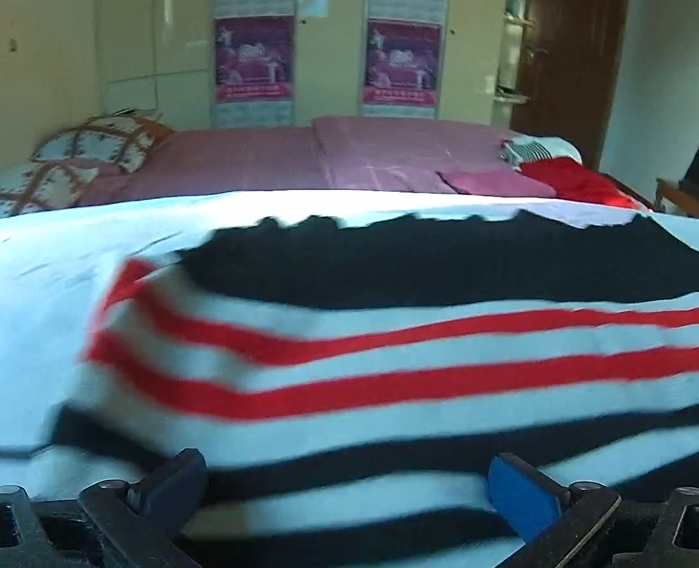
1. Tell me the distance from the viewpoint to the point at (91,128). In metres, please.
about 1.442 m
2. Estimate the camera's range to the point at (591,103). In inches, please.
about 122.3 in
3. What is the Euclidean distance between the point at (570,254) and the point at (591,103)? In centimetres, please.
about 355.1 cm
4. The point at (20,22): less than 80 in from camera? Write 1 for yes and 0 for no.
1
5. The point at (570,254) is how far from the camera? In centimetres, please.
about 29.0 cm
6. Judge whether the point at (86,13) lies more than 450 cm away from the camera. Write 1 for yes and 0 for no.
0
